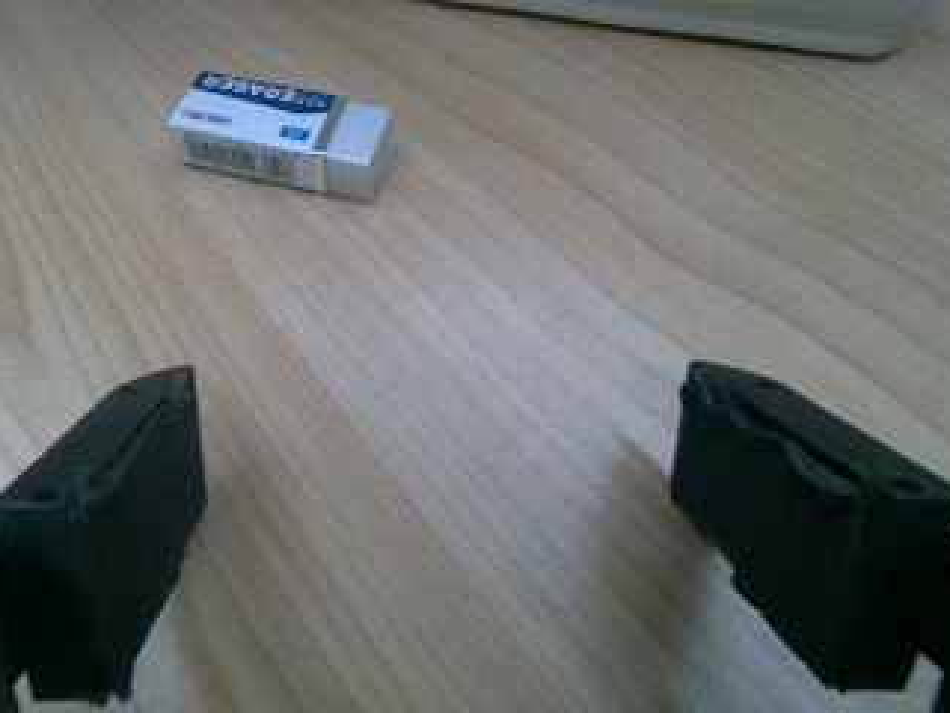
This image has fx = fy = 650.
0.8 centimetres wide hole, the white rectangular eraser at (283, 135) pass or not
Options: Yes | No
No
